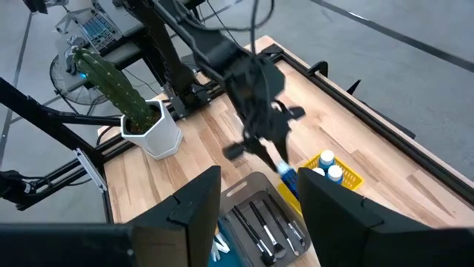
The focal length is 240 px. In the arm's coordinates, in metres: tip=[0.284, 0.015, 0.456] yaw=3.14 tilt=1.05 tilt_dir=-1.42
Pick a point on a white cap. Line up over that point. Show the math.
White cap: at (335, 171)
Spot straight below the gripper: below the picture
Offset right in the picture ≈ 0.095 m
Offset up in the picture ≈ 0.190 m
Picture right, in the arm's axes = (cos(yaw), sin(yaw)) = (cos(3.14), sin(3.14)) = (-1.000, 0.002)
Picture up, in the arm's axes = (-sin(yaw), cos(yaw)) = (-0.002, -1.000)
Move = offset right · picture right + offset up · picture up = 0.095 · (-1.000, 0.002) + 0.190 · (-0.002, -1.000) = (-0.095, -0.190) m
Goal = tip + move = (0.284, 0.015) + (-0.095, -0.190) = (0.189, -0.175) m
Distance to move = √((-0.095)² + (-0.190)²) = 0.212 m
Already lined up (within 0.02 m)? 0.212 ≥ 0.02, so no
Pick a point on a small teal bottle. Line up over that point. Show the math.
Small teal bottle: at (286, 173)
Spot straight below the gripper: below the picture
Offset right in the picture ≈ 0.000 m
Offset up in the picture ≈ 0.200 m
Picture right, in the arm's axes = (cos(yaw), sin(yaw)) = (cos(3.14), sin(3.14)) = (-1.000, 0.002)
Picture up, in the arm's axes = (-sin(yaw), cos(yaw)) = (-0.002, -1.000)
Move = offset right · picture right + offset up · picture up = 0.000 · (-1.000, 0.002) + 0.200 · (-0.002, -1.000) = (0.000, -0.200) m
Goal = tip + move = (0.284, 0.015) + (0.000, -0.200) = (0.284, -0.185) m
Distance to move = √(0.000² + (-0.200)²) = 0.200 m
Already lined up (within 0.02 m)? 0.200 ≥ 0.02, so no
